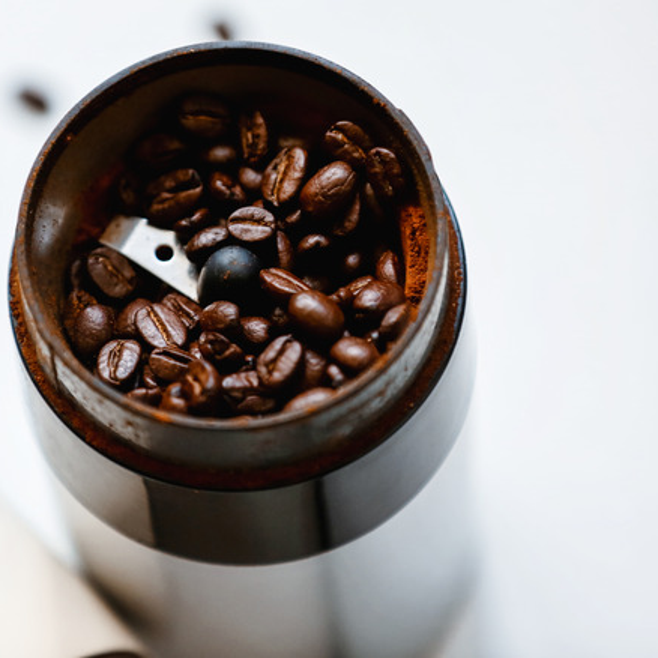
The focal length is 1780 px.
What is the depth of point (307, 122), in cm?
31.9
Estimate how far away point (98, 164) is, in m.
0.32
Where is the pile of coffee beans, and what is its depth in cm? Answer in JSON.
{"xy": [250, 263], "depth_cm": 30.2}
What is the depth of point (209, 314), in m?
0.30
